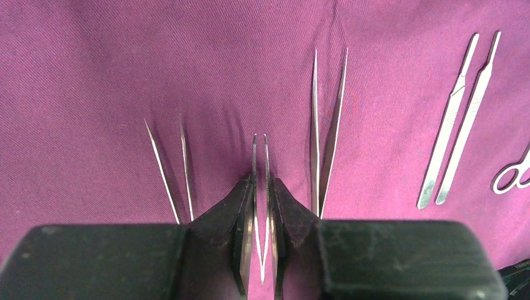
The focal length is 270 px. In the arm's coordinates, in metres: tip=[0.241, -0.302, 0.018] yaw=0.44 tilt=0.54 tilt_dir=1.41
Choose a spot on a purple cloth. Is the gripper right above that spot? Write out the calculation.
Purple cloth: pixel (109, 62)
Spot straight below the gripper: (259, 183)
Gap right in the picture ≈ -0.061 m
Gap up in the picture ≈ 0.067 m
Picture right, in the arm's axes = (cos(yaw), sin(yaw)) = (cos(0.44), sin(0.44)) = (0.905, 0.426)
Picture up, in the arm's axes = (-sin(yaw), cos(yaw)) = (-0.426, 0.905)
Move = gap right * picture right + gap up * picture up = -0.061 * (0.905, 0.426) + 0.067 * (-0.426, 0.905) = (-0.084, 0.035) m
New position = tip + move = (0.241, -0.302) + (-0.084, 0.035) = (0.157, -0.267) m
Length of the move = sqrt((-0.084)^2 + 0.035^2) = 0.091 m
Lined up (within 0.02 m)? 0.091 >= 0.02, so no
